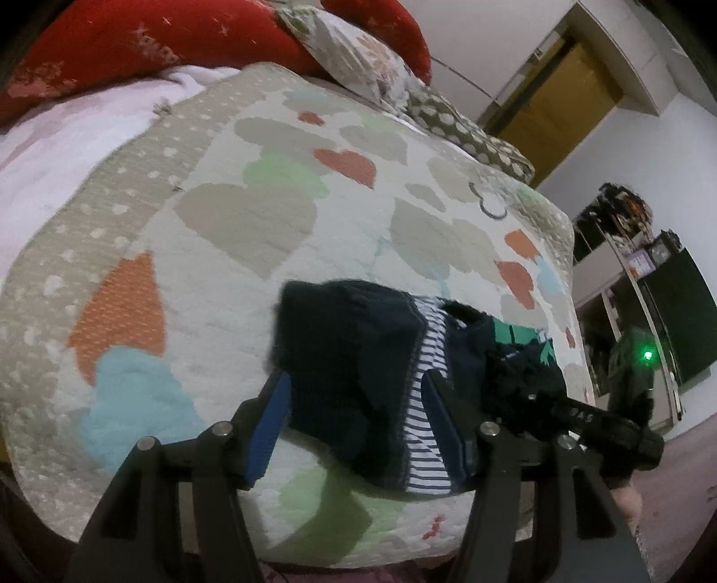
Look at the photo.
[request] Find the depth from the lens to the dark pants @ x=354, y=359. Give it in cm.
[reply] 15.3 centimeters
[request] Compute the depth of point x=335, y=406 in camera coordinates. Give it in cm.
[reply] 14.8 centimeters
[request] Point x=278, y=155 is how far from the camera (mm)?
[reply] 281 millimeters
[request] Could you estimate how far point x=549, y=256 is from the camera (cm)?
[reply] 51.4 centimeters
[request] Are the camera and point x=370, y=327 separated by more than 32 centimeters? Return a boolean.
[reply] false
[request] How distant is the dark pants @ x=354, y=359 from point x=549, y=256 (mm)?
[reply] 588 millimeters
